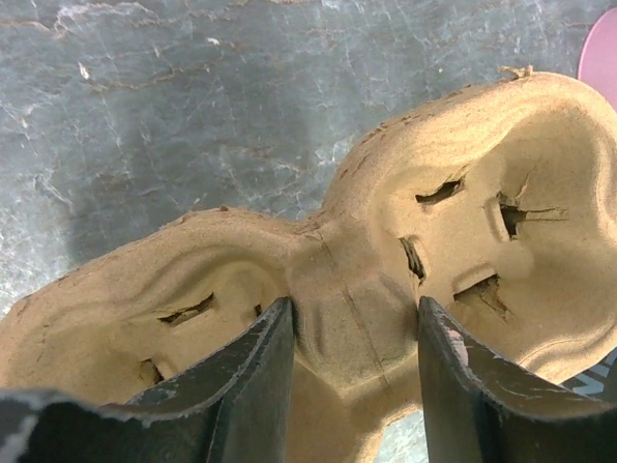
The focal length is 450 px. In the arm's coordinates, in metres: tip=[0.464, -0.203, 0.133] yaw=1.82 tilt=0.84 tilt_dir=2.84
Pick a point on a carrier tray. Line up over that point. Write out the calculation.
Carrier tray: at (558, 186)
Spot straight below the gripper: (356, 305)
Error right in the picture ≈ 0.077 m
Error up in the picture ≈ 0.038 m
Picture right, in the arm's axes = (cos(yaw), sin(yaw)) = (cos(1.82), sin(1.82)) = (-0.247, 0.969)
Picture up, in the arm's axes = (-sin(yaw), cos(yaw)) = (-0.969, -0.247)
Move = error right × picture right + error up × picture up = 0.077 × (-0.247, 0.969) + 0.038 × (-0.969, -0.247) = (-0.056, 0.065) m
New position = tip + move = (0.464, -0.203) + (-0.056, 0.065) = (0.408, -0.138) m
Length of the move = √((-0.056)² + 0.065²) = 0.086 m
Lined up to begin with (within 0.02 m)? 0.086 ≥ 0.02, so no
